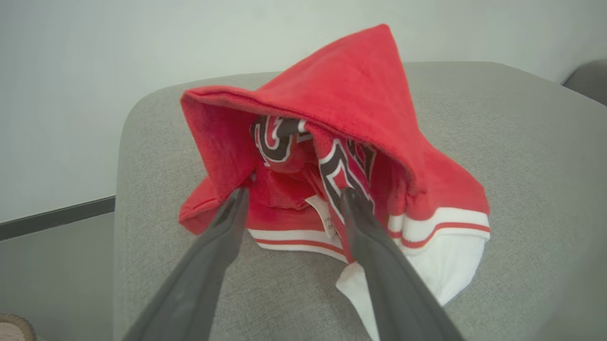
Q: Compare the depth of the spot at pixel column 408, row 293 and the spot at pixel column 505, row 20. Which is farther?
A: the spot at pixel column 505, row 20
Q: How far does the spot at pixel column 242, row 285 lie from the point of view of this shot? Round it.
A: 6 inches
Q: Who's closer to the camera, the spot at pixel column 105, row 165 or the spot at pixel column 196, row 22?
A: the spot at pixel column 196, row 22
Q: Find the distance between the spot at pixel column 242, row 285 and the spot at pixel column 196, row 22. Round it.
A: 17 inches
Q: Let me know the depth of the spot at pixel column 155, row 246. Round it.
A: 7 inches
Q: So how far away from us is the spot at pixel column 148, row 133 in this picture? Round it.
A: 10 inches
